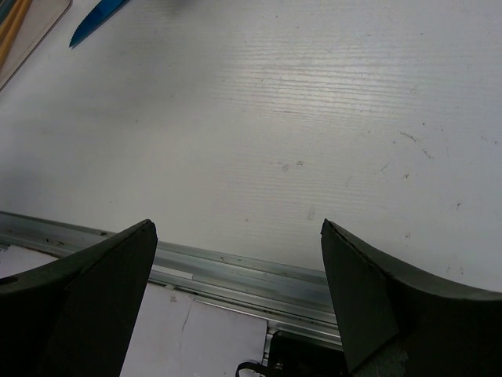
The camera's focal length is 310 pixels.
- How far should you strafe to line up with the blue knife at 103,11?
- Left: 16 centimetres.
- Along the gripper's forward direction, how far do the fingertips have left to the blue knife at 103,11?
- 29 centimetres.
